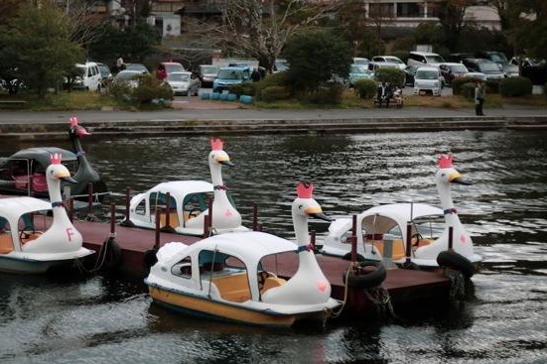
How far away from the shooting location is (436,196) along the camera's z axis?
30.1 metres

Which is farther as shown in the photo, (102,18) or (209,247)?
(102,18)

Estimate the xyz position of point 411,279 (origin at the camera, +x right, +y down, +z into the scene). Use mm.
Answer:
(2644, 1867, 19259)

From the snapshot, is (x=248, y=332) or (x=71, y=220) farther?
(x=71, y=220)

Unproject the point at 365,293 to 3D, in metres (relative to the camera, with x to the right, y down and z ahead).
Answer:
(1.67, 2.02, 18.16)

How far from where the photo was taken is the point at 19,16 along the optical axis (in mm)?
48261

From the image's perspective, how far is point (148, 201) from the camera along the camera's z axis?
23.4 metres

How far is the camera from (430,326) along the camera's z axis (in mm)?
18136

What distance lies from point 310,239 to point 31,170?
1088 cm

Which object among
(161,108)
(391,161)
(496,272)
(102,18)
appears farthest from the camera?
(102,18)

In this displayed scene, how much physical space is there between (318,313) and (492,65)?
165ft

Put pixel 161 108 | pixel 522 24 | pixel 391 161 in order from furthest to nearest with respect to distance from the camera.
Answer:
pixel 522 24 → pixel 161 108 → pixel 391 161

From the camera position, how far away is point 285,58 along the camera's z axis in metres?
55.7

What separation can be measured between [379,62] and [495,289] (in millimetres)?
44624

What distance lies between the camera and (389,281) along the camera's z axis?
18977 mm

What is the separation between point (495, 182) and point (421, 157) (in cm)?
545

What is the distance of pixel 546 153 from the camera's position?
41051 millimetres

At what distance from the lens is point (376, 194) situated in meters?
30.1

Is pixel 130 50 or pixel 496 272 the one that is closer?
pixel 496 272

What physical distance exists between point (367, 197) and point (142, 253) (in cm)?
1029

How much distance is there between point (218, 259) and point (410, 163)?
64.1 feet

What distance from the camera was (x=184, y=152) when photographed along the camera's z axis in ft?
125

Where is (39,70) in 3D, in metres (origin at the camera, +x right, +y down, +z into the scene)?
(-11.38, -5.40, 47.07)
